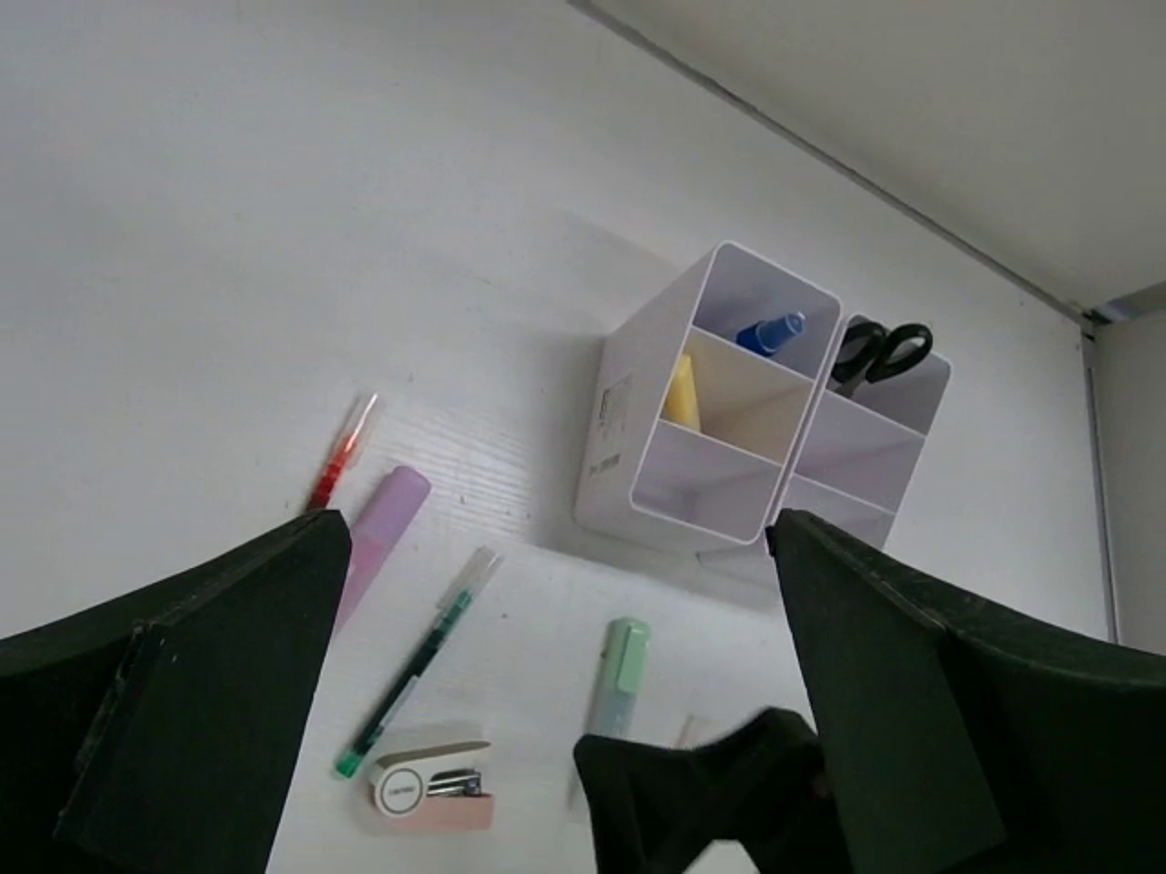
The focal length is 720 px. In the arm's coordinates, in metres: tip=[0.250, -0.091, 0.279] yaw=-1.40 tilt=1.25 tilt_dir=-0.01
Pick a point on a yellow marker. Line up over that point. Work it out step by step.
Yellow marker: pixel (682, 410)
Spot straight below the gripper: (338, 620)
Offset right in the image ≈ 0.176 m
Offset up in the image ≈ 0.124 m
Image right, in the arm's axes = (cos(yaw), sin(yaw)) = (cos(-1.40), sin(-1.40)) = (0.170, -0.985)
Image up, in the arm's axes = (-sin(yaw), cos(yaw)) = (0.985, 0.170)
Move = offset right × image right + offset up × image up = 0.176 × (0.170, -0.985) + 0.124 × (0.985, 0.170) = (0.152, -0.152) m
Target = tip + move = (0.250, -0.091) + (0.152, -0.152) = (0.402, -0.243) m
Length of the move = √(0.152² + (-0.152)²) = 0.215 m
Lined up before the move (within 0.02 m)? 0.215 ≥ 0.02, so no
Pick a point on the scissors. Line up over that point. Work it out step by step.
Scissors: pixel (877, 354)
Spot straight below the gripper: (338, 620)
Offset right in the image ≈ 0.287 m
Offset up in the image ≈ 0.162 m
Image right, in the arm's axes = (cos(yaw), sin(yaw)) = (cos(-1.40), sin(-1.40)) = (0.170, -0.985)
Image up, in the arm's axes = (-sin(yaw), cos(yaw)) = (0.985, 0.170)
Move = offset right × image right + offset up × image up = 0.287 × (0.170, -0.985) + 0.162 × (0.985, 0.170) = (0.208, -0.255) m
Target = tip + move = (0.250, -0.091) + (0.208, -0.255) = (0.458, -0.346) m
Length of the move = √(0.208² + (-0.255)²) = 0.329 m
Lined up before the move (within 0.02 m)? 0.329 ≥ 0.02, so no
